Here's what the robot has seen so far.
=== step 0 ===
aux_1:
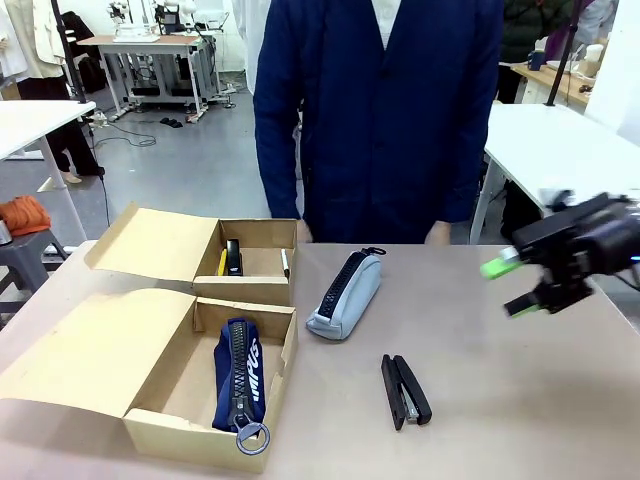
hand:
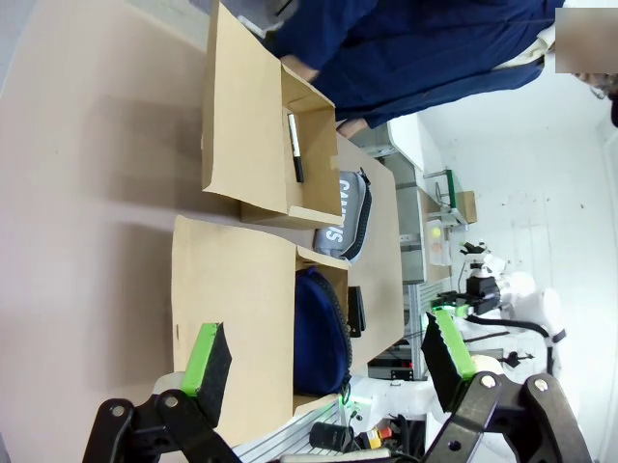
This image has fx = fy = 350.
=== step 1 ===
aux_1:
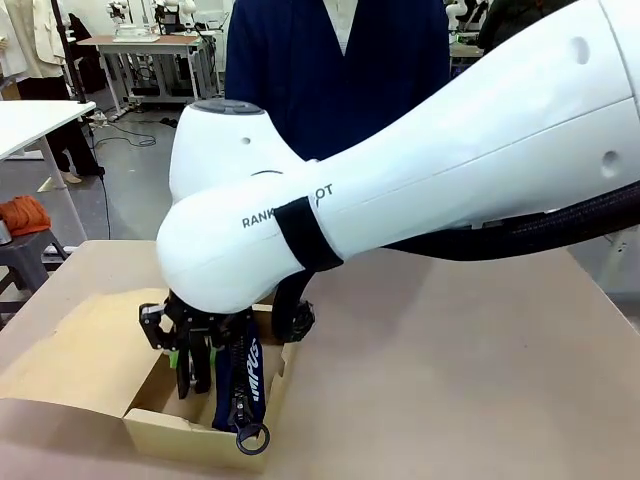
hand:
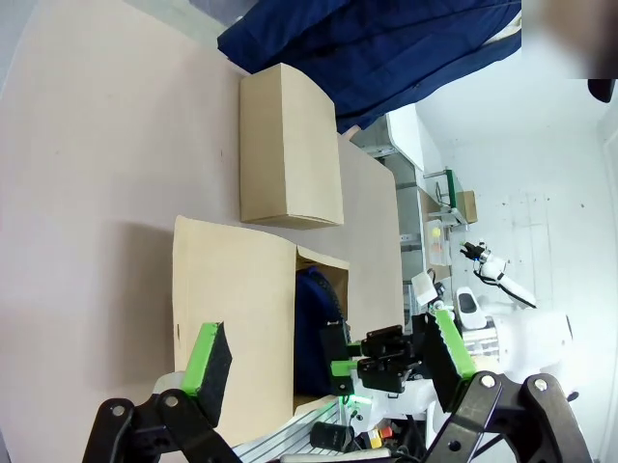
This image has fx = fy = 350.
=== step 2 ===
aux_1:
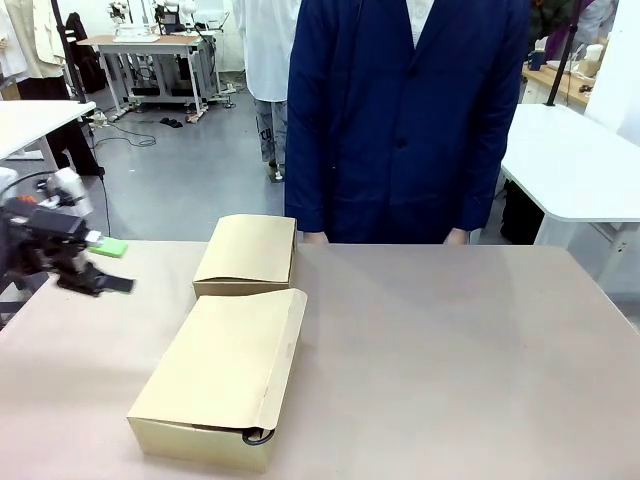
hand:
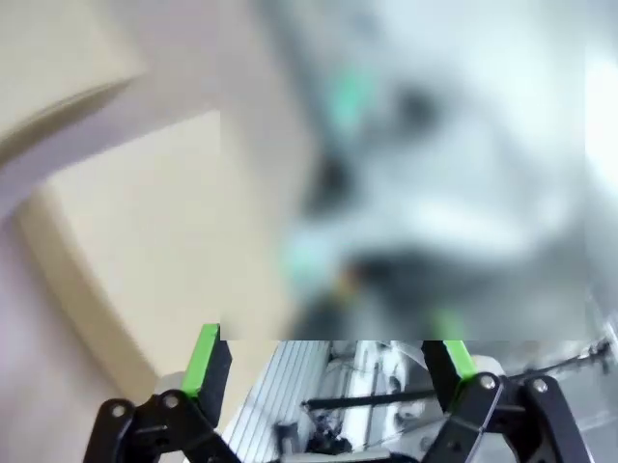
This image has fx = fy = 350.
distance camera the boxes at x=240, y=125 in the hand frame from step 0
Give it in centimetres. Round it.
38 centimetres
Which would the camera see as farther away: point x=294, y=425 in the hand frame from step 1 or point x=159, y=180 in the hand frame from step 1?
point x=294, y=425 in the hand frame from step 1
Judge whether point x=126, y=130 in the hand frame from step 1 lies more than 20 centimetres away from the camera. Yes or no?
yes
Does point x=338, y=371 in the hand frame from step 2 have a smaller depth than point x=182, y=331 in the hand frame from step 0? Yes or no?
no
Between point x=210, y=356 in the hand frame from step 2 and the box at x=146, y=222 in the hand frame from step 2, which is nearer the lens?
point x=210, y=356 in the hand frame from step 2
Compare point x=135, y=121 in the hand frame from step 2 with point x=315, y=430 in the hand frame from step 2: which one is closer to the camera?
point x=135, y=121 in the hand frame from step 2
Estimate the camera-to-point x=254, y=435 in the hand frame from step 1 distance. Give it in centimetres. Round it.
36 centimetres
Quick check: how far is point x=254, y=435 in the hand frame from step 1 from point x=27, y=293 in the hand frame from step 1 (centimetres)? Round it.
29 centimetres
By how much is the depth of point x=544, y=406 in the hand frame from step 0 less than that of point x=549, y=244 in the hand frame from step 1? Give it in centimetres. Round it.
270 centimetres
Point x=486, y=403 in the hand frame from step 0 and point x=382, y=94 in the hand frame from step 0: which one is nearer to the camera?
point x=486, y=403 in the hand frame from step 0
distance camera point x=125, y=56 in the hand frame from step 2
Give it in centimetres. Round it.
25 centimetres
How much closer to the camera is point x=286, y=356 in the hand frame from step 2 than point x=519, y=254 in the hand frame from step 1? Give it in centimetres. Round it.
210 centimetres
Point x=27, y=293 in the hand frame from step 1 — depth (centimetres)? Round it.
25 centimetres
